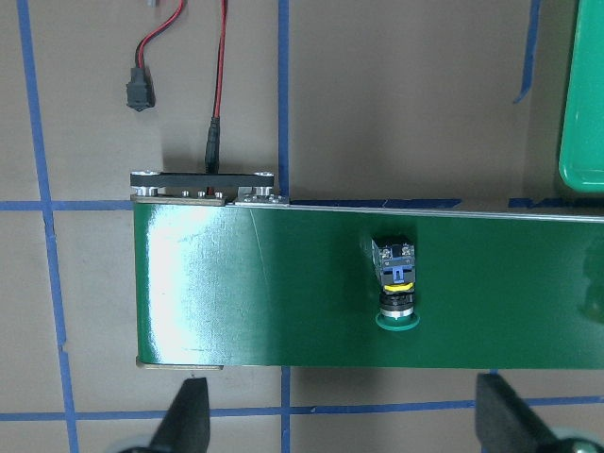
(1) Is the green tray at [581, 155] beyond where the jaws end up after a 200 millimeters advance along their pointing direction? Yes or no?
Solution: yes
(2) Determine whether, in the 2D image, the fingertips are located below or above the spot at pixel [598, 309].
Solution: In the 2D image, the fingertips are below the spot at pixel [598, 309].
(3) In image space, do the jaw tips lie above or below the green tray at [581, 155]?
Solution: The jaw tips appear below the green tray at [581, 155] in the photo.
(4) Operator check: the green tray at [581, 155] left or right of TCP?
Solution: Going by the photo, right.
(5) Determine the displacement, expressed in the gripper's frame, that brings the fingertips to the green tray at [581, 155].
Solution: It's 274 millimeters right, 100 millimeters up and 309 millimeters forward.
